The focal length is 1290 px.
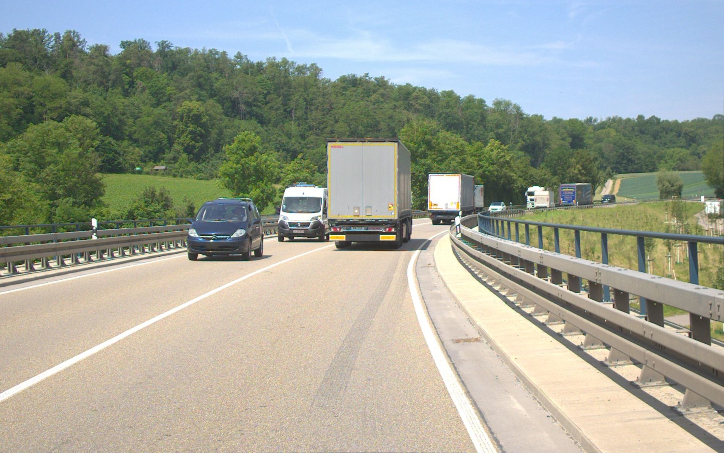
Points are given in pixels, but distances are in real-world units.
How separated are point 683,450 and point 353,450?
77.9 inches

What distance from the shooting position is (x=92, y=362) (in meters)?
12.4

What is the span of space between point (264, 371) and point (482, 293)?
30.3ft

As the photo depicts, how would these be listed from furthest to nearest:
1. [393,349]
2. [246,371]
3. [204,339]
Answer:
[204,339] → [393,349] → [246,371]

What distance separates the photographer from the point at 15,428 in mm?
8720

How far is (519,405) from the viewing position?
9.87 m

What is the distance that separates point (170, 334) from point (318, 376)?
13.6ft

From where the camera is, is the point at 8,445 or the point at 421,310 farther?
the point at 421,310

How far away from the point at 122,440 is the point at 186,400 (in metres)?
1.72

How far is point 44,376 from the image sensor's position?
1136 cm

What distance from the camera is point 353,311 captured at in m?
18.6

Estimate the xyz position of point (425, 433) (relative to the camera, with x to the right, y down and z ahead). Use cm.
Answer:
(45, 143, 876)

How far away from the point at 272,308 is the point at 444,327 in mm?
3578

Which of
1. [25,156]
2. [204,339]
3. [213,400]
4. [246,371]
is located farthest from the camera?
[25,156]

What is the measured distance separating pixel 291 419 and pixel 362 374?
2.50m

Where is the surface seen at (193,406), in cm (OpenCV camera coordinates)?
(-126, 138, 975)

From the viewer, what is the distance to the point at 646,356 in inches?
351

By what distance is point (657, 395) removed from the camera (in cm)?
939

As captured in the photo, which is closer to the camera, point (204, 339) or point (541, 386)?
point (541, 386)

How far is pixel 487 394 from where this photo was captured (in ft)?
34.6

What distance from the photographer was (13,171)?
75.3 metres

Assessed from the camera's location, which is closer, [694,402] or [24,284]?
[694,402]

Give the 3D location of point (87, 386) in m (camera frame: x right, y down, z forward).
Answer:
(-2.24, 1.35, 10.65)
